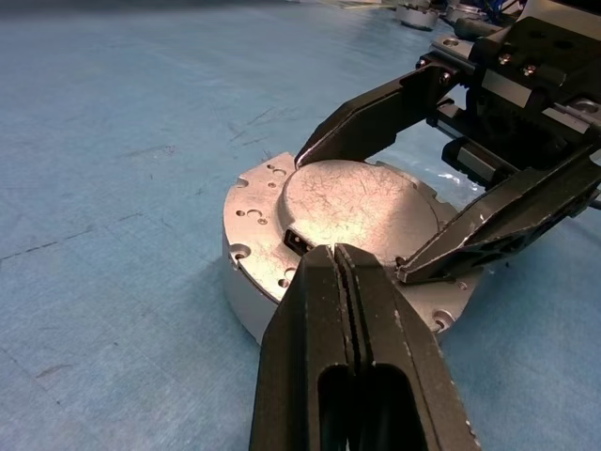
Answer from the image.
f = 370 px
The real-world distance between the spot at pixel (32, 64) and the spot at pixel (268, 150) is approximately 220 mm.
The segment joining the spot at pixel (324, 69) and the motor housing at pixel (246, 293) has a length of 383 mm.
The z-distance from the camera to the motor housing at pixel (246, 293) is 115 mm.
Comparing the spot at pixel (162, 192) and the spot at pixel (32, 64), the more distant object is the spot at pixel (32, 64).
